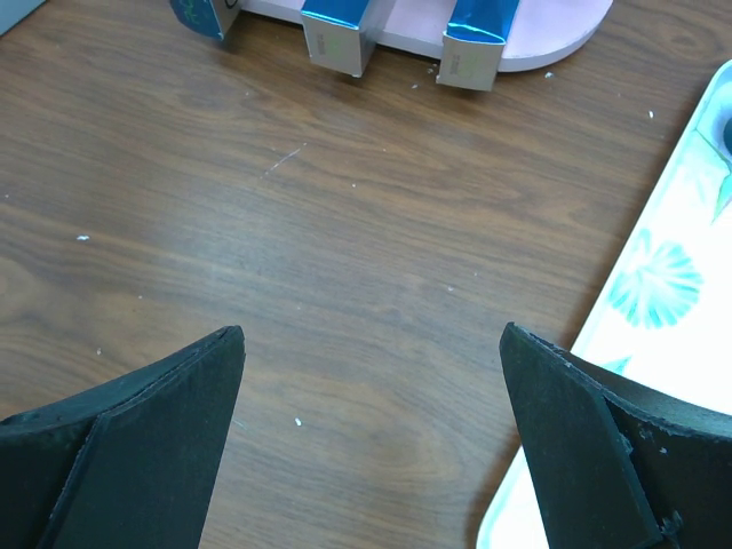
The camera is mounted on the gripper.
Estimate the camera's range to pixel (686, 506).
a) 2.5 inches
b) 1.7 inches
a) 2.5 inches

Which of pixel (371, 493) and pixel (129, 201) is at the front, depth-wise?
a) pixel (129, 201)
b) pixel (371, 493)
b) pixel (371, 493)

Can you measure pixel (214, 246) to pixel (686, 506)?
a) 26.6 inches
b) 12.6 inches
b) 12.6 inches

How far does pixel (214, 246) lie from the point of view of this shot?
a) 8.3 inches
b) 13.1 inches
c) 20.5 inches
b) 13.1 inches

